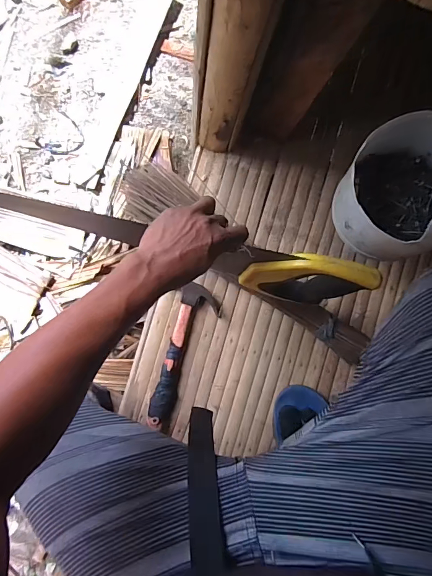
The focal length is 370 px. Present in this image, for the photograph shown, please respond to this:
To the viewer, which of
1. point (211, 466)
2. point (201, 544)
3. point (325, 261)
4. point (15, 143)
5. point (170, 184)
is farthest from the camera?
point (15, 143)

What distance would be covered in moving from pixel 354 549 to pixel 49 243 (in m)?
0.846

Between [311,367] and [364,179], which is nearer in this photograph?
[364,179]

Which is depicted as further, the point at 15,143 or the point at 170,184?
the point at 15,143

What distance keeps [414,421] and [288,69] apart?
426 millimetres

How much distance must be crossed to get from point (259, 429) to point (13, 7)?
1.232 m

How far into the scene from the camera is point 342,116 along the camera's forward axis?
2.308 ft

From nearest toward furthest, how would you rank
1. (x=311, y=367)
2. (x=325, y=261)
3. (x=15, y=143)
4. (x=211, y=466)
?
(x=211, y=466), (x=325, y=261), (x=311, y=367), (x=15, y=143)

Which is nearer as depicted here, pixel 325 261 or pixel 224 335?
pixel 325 261

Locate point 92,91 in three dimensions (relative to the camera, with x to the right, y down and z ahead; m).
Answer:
(-0.332, -0.527, 0.955)

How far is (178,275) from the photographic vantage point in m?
0.390

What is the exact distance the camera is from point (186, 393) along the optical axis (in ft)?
2.193

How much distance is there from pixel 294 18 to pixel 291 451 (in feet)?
1.519

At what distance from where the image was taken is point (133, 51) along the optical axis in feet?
3.199

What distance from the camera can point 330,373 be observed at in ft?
2.289

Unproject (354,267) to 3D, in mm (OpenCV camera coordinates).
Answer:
(174, -27, 476)

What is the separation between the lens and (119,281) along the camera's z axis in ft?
1.170

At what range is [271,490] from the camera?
40.9 centimetres

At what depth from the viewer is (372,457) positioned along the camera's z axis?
0.387 m

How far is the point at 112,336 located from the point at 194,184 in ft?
1.341

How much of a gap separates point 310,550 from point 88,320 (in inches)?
12.31

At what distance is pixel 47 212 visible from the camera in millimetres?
500

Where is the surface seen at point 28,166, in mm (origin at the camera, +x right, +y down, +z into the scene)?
(-495, -321, 939)
